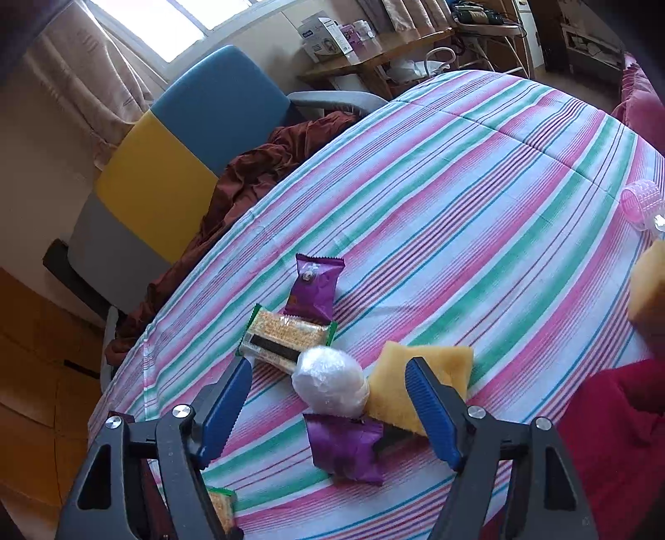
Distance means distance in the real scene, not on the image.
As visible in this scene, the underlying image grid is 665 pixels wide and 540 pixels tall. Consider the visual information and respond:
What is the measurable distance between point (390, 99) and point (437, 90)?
17.34 inches

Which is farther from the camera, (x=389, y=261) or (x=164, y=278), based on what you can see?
(x=164, y=278)

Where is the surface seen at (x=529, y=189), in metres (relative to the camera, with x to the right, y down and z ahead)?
(0.201, -0.100, 0.179)

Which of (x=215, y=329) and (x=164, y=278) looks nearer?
(x=215, y=329)

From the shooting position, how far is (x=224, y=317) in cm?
31.6

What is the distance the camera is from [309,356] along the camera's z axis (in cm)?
14.2

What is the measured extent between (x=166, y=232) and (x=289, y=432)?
35.62 inches

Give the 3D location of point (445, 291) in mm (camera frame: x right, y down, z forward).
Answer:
(95, 1, 189)

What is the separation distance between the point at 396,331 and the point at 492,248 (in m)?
0.110

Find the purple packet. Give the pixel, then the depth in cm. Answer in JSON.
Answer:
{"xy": [344, 448], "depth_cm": 13.4}

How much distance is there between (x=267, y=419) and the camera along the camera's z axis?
217 millimetres

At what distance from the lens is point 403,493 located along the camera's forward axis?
130 millimetres

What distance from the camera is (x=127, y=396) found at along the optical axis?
394 millimetres

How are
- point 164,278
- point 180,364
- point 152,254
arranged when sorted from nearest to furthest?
point 180,364 → point 164,278 → point 152,254

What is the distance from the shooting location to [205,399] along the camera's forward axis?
8.1 centimetres

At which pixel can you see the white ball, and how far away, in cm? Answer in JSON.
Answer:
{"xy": [330, 381], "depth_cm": 13.7}

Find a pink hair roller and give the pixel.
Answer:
(640, 202)

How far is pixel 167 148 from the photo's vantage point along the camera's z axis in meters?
0.656

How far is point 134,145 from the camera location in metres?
0.603

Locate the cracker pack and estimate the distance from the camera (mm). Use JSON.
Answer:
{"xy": [287, 337], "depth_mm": 224}

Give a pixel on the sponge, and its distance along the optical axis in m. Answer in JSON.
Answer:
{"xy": [398, 386], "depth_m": 0.146}

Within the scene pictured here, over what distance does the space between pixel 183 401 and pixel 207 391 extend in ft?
0.904
